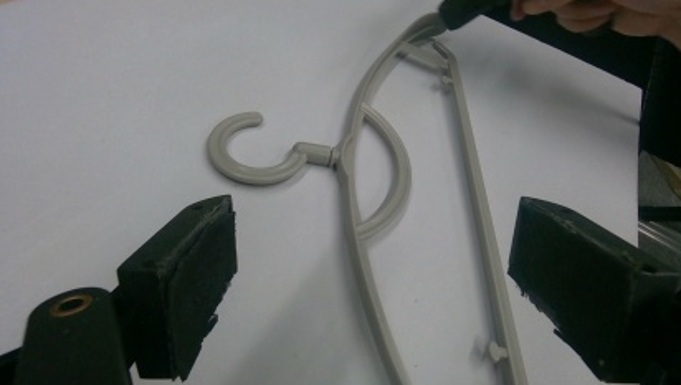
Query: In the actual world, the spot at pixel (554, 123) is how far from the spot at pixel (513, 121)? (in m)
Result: 0.047
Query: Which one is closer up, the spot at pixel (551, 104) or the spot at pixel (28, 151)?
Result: spot at pixel (28, 151)
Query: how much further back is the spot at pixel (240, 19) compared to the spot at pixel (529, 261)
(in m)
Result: 0.248
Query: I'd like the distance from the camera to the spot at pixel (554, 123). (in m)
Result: 0.338
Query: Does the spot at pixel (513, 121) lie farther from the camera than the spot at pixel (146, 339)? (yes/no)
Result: yes
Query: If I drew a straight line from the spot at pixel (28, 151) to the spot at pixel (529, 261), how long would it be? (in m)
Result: 0.265
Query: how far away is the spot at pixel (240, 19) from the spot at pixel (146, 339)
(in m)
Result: 0.336
